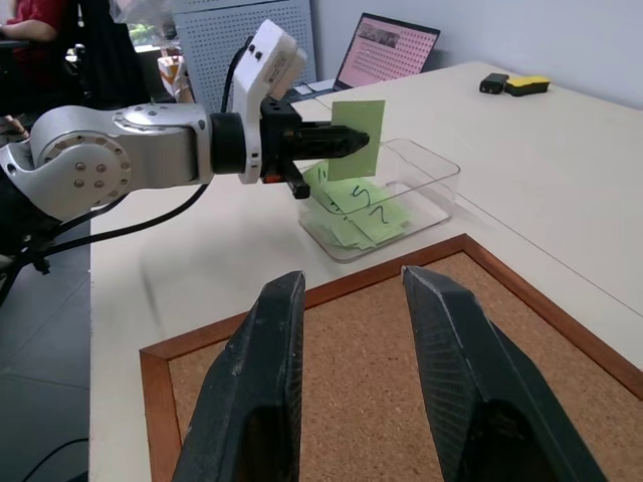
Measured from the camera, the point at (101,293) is 35.7 cm away.
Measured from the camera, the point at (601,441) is 21.5 cm away.
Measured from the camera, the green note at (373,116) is 35.8 cm away.
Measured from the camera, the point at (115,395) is 26.9 cm away.
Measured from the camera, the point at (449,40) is 88.0 cm away.
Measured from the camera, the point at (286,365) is 6.4 cm away.
